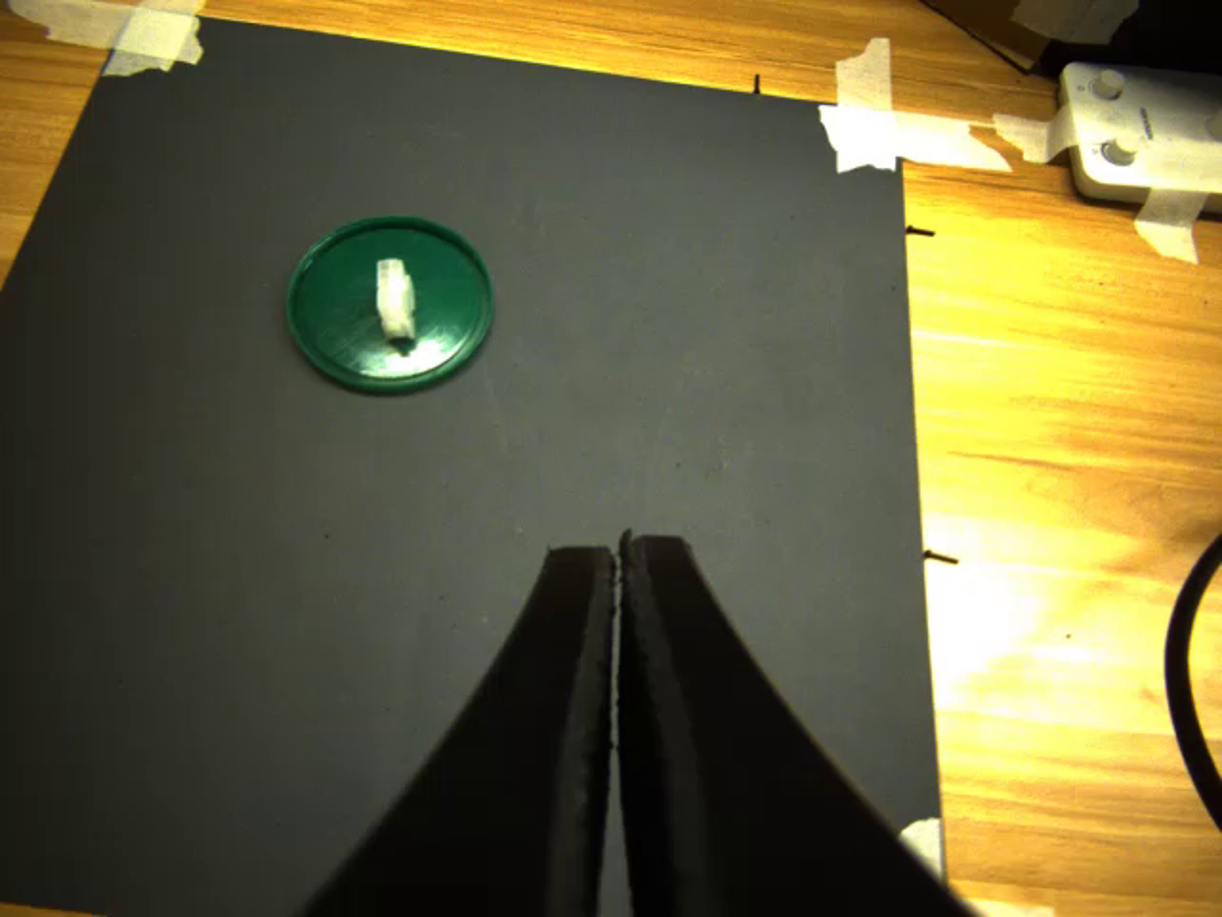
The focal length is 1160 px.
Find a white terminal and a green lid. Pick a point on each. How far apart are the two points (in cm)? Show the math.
White terminal: pixel (392, 302), depth ≈ 37.5 cm
Green lid: pixel (443, 306), depth ≈ 40.1 cm
Offset across the image ≈ 1.3 cm
Depth offset = 40.1 − 37.5 = 2.6 cm
Total distance = √(offset across the image² + depth offset²) = √(1.3² + 2.6²) = 2.9 cm
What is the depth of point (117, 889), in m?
0.327
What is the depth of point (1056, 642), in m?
0.379
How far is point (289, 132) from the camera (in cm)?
42.3
